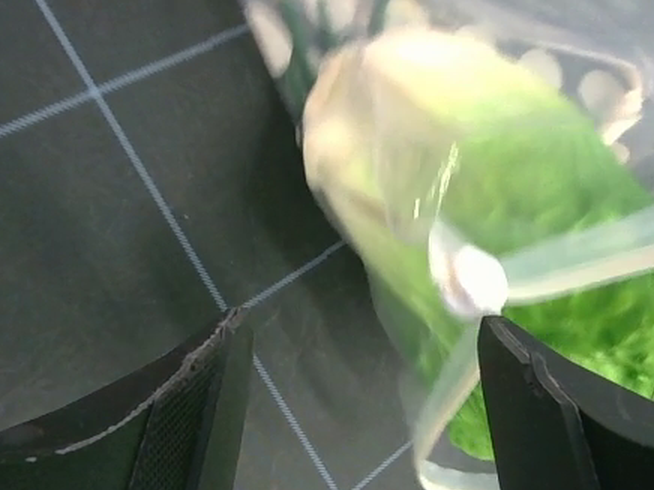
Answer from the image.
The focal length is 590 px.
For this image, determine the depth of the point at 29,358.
around 234mm

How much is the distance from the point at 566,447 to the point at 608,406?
around 8mm

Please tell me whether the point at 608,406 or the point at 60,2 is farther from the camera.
the point at 60,2

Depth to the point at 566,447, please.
around 81mm

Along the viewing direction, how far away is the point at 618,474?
around 64mm

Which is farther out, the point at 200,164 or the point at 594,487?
the point at 200,164

